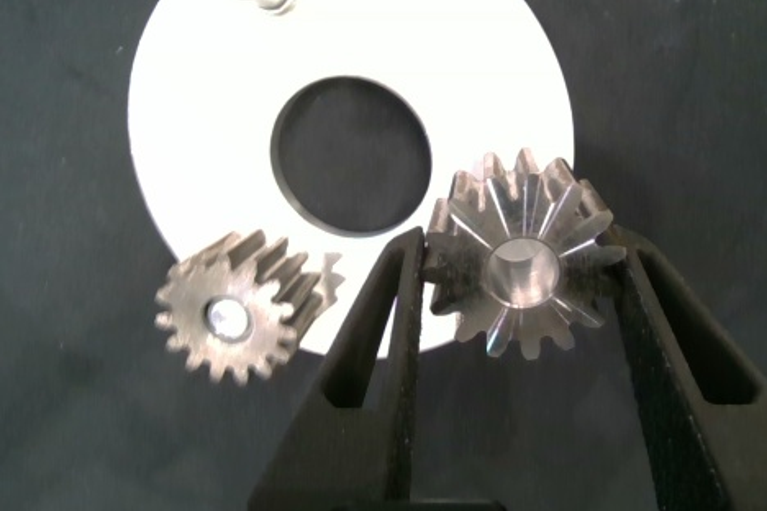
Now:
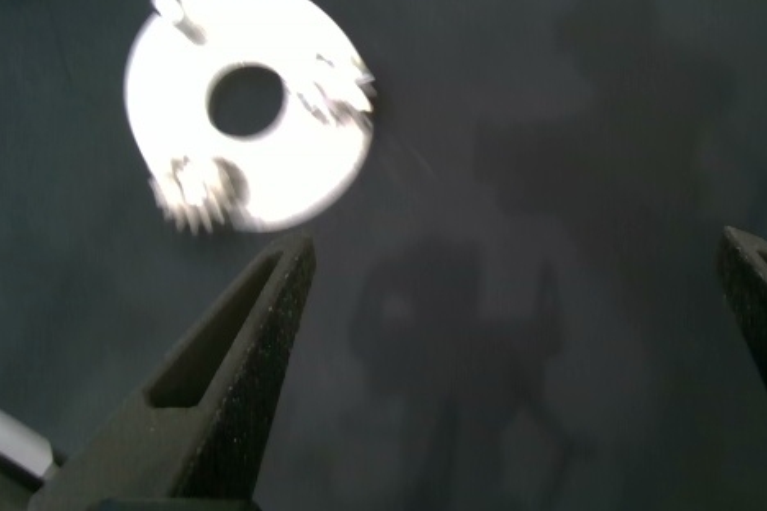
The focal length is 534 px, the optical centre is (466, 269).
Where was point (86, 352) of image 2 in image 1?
[59, 451]
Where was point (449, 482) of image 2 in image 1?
out of view
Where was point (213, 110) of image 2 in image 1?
[281, 154]
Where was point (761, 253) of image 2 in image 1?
on the gripper
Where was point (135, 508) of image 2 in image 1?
on the gripper
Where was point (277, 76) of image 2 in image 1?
[411, 114]
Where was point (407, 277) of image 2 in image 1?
[543, 453]
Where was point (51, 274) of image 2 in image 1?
[6, 342]
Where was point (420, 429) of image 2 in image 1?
out of view
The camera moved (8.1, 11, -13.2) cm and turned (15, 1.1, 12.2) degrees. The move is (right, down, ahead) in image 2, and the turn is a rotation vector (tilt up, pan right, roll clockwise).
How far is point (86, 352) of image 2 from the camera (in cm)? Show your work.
Same point in image 1: (59, 451)
Lens distortion: small
Without the rotation = (59, 451) rotated by (-15, -1.1, -12.2) degrees = (46, 736)
Disparity in y = 736 - 352 = 384 px
Pixels from centre = 736 - 269 = 467 px
Depth = (focal length × move down - pixels from centre × move ahead) / disparity = (534 × 11 - 467 × (-13.2)) / 384 = (5874 - (-6164.4)) / 384 = 12038.4 / 384 = 31.3 cm
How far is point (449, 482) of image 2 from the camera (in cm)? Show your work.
Same point in image 1: out of view, so can't triangulate
Depth by eye ≈ 32.7 cm
